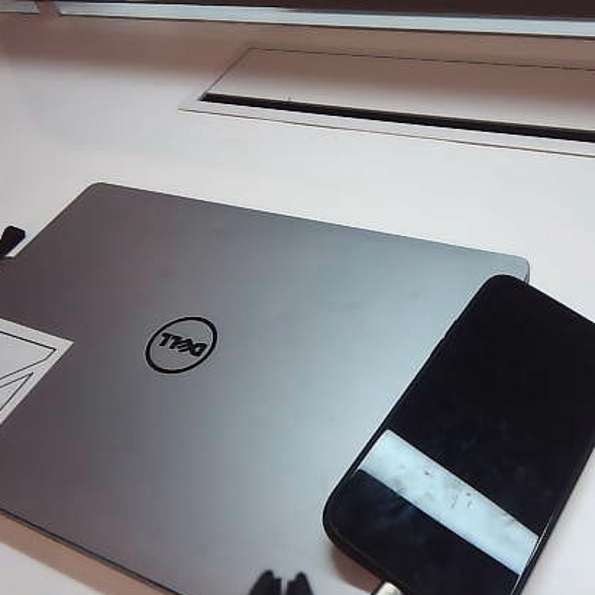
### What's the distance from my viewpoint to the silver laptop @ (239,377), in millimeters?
The camera is 337 millimeters from the silver laptop @ (239,377).

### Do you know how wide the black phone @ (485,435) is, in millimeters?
Probably around 80 millimeters.

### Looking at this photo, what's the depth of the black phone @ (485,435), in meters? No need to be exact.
It's about 0.28 meters away.

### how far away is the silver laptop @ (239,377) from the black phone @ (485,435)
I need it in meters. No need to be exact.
~0.13 meters

